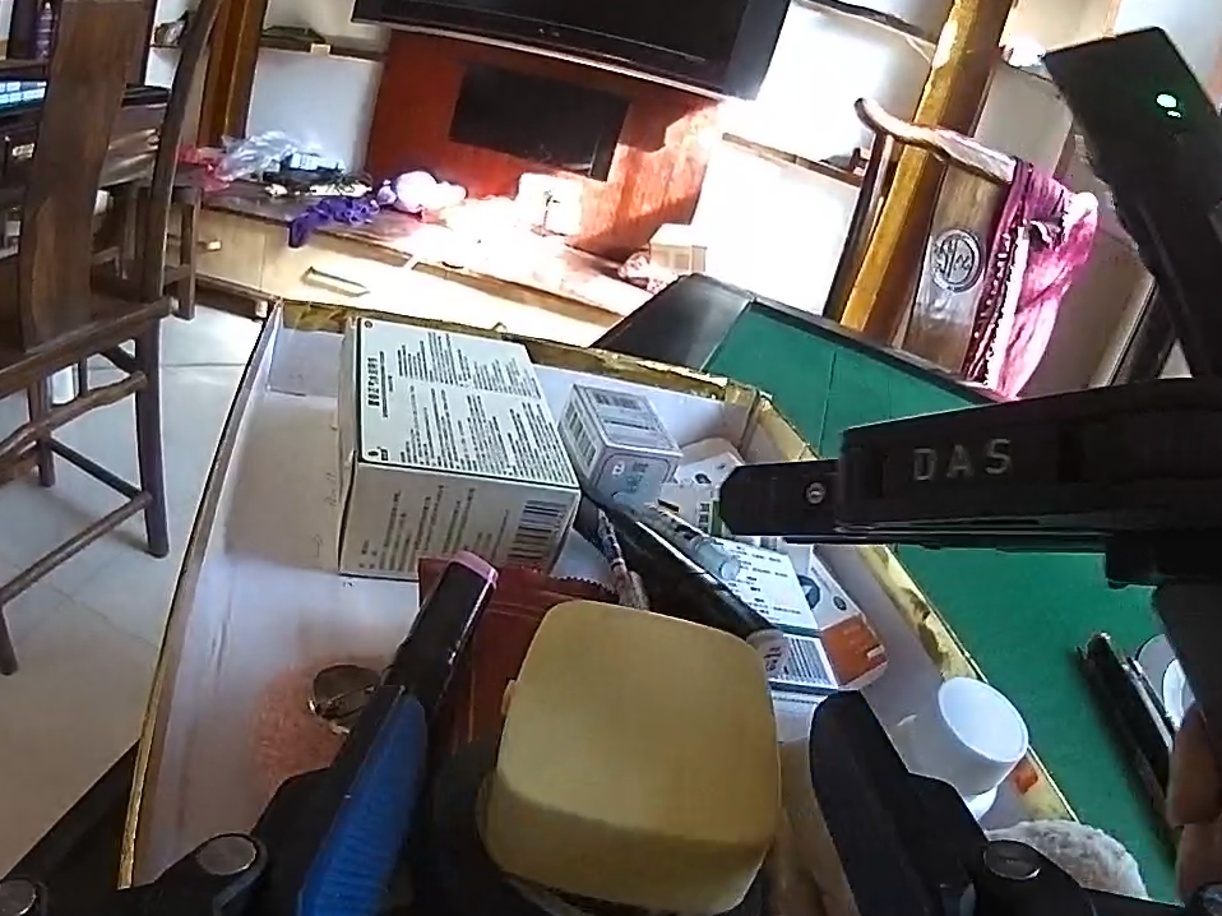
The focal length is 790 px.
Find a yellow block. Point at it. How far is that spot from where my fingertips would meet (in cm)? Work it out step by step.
Where the fingertips would meet: pixel (613, 725), depth ~ 13.1 cm
Yellow block: pixel (634, 787), depth ~ 10.6 cm
Forward = object depth - fingertip depth = 10.6 - 13.1 = -2.5 cm
Right of the fingertips ~ 0.3 cm
Down from the fingertips ~ 0.3 cm
Distance = sqrt(forward**2 + right**2 + down**2) = sqrt((-2.5)**2 + 0.3**2 + 0.3**2) = 2.5 cm
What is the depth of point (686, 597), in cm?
22.6
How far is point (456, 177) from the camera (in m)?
2.246
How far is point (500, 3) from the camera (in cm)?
186.7
